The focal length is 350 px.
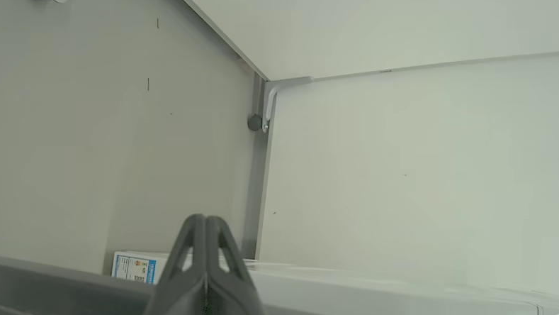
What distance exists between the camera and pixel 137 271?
1.727 ft

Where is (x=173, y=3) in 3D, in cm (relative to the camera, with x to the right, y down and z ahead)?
(-24.3, -35.6, 77.2)

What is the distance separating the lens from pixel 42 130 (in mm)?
475

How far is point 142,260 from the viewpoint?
53.2cm

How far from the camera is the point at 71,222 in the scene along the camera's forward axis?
521mm

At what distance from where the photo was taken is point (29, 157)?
455 mm

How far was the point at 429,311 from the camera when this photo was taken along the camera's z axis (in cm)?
38.8

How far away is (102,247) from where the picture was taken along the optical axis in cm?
58.3

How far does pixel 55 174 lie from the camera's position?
1.627 feet

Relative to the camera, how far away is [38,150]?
18.45 inches

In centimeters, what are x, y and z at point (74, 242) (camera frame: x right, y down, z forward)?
(-34.3, 14.5, 52.6)
